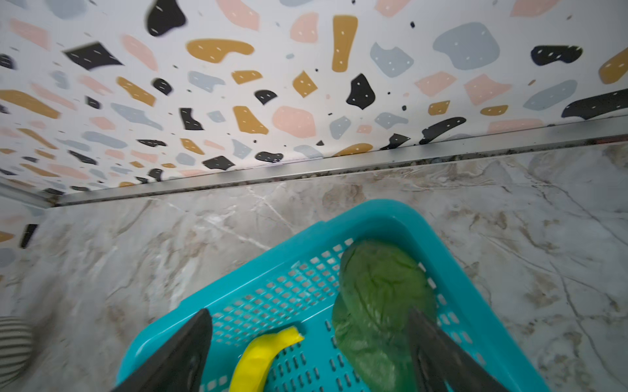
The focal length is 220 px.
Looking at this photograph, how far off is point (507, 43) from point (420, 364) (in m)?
0.252

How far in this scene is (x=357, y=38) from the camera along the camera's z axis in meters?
0.199

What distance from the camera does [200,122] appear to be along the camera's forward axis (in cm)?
30.8

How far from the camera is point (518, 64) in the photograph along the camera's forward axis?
0.207 m

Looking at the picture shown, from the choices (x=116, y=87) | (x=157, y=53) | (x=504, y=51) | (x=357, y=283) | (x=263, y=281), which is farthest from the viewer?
(x=116, y=87)

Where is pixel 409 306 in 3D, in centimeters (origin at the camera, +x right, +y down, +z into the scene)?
(5.9, 6.1, 12.8)

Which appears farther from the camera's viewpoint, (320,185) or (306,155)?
(306,155)

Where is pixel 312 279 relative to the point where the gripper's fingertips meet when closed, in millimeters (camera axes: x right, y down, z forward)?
(4, 21, 104)

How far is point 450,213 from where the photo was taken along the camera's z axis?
0.241 m

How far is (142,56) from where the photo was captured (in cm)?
22.8

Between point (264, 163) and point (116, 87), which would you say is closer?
point (116, 87)

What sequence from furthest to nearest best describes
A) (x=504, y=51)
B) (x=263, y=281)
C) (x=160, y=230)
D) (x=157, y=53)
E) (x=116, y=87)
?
(x=160, y=230) > (x=116, y=87) > (x=157, y=53) > (x=504, y=51) > (x=263, y=281)

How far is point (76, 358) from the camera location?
32.4 centimetres

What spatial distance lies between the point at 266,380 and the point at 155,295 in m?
0.216

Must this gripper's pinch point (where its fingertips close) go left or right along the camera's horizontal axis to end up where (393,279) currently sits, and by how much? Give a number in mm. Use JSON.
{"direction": "right", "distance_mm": 53}

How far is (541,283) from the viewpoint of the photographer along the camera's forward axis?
0.194 meters

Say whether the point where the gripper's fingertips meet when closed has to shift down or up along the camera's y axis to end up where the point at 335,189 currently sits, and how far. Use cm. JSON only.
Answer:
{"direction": "up", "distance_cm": 5.6}

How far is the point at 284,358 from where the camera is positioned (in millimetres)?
232

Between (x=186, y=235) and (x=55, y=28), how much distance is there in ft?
0.846

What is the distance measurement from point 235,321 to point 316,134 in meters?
0.232

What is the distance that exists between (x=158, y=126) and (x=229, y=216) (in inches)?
6.26

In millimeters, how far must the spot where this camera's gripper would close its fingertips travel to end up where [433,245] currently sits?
95

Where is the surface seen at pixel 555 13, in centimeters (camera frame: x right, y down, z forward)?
(19.3, -13.3, 17.2)

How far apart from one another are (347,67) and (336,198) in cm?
14.4

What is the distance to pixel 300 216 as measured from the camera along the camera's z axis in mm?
300

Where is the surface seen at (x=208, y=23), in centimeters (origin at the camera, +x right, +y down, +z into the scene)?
(-9.0, -14.4, 19.7)

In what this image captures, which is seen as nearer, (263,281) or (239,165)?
(263,281)
